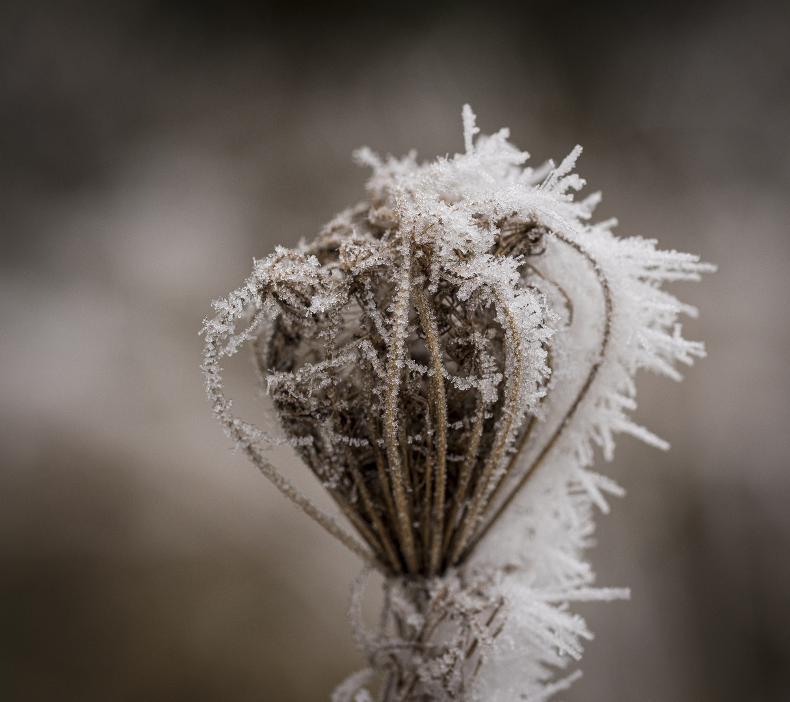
[INFO] distance camera to the frost-coated stem at pixel <393, 407> (inches): 2.7
[INFO] 3D distance between the point at <381, 539> and the seed pod at pixel <408, 378> (inches): 0.9
[INFO] the point at <362, 262> → the frost-coated stem at pixel <393, 407> length (inches): 0.6
[INFO] the seed pod depth (inches): 2.8
[INFO] dist the point at <355, 454> to the point at <301, 422> (inches): 0.3
